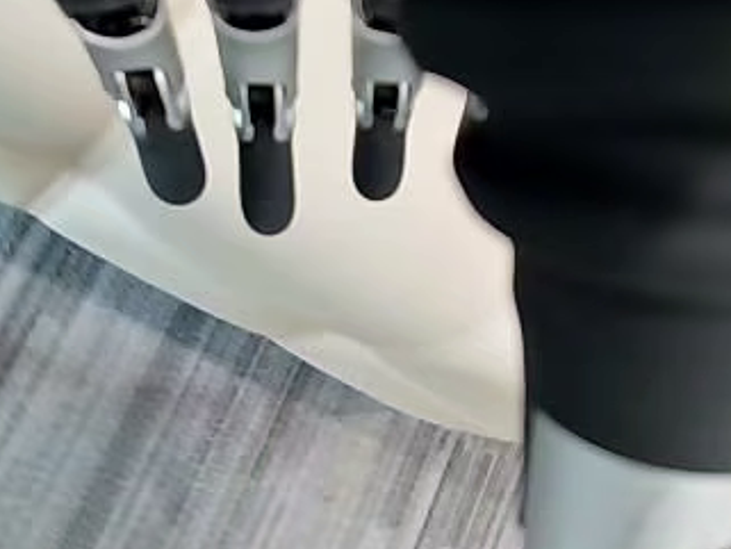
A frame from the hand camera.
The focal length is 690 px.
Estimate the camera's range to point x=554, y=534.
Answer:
7.1 centimeters
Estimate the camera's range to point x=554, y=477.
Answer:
7.0 centimeters
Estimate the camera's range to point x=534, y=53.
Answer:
5.5 centimeters
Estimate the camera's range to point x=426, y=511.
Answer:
77.8 centimeters
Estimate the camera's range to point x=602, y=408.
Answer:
6.3 centimeters
